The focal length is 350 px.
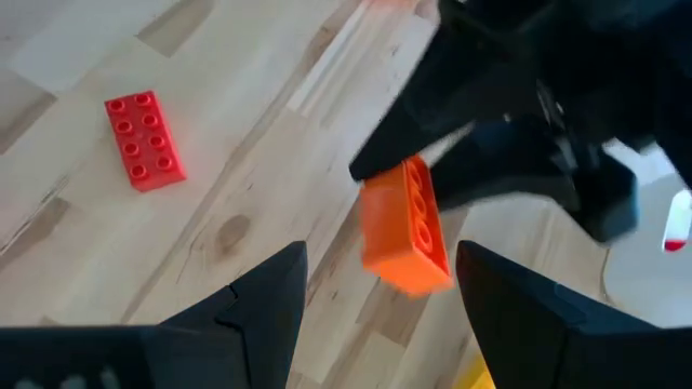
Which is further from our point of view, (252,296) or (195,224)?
(195,224)

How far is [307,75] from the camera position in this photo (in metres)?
0.293

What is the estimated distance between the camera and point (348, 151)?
28.6 centimetres

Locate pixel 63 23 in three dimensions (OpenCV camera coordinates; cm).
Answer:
(-21.5, -12.8, 25.8)

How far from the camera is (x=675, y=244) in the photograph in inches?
12.19

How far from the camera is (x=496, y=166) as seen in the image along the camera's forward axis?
15.4cm

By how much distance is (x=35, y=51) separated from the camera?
9.79 inches

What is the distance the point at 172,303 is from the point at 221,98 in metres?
0.154

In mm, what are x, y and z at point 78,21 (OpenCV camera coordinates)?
(-206, -131, 260)

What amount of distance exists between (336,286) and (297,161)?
0.100 meters

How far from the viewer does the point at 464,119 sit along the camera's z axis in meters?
0.139

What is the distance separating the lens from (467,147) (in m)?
0.168

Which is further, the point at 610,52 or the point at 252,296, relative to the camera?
the point at 610,52

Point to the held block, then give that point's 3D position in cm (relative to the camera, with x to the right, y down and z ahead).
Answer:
[406,226], at (2.1, 1.2, 14.1)

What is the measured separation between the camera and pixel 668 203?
32.0 cm

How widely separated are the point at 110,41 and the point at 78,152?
9.0cm

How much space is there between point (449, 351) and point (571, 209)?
15.3cm

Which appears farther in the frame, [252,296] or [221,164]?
[221,164]
